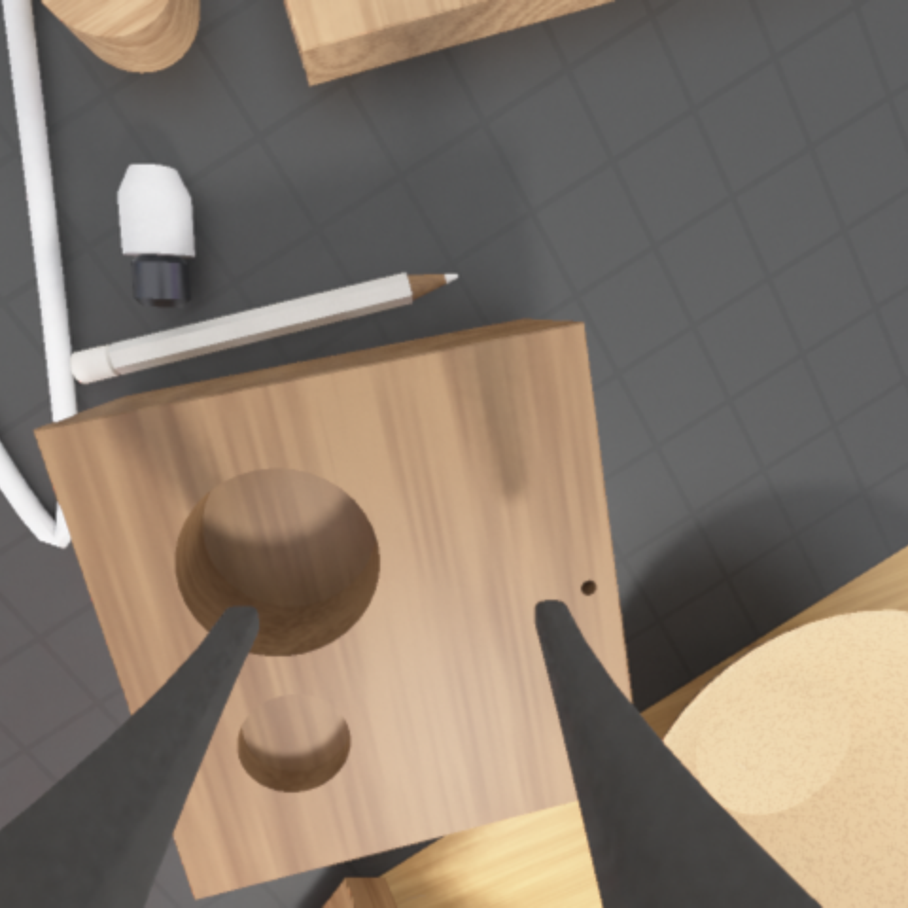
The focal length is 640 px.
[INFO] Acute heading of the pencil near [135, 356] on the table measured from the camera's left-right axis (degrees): 13 deg
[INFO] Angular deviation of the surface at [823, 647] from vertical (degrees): 51 deg
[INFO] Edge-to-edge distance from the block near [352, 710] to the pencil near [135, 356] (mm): 6mm
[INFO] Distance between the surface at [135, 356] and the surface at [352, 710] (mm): 116mm
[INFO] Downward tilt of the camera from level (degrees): 75 deg
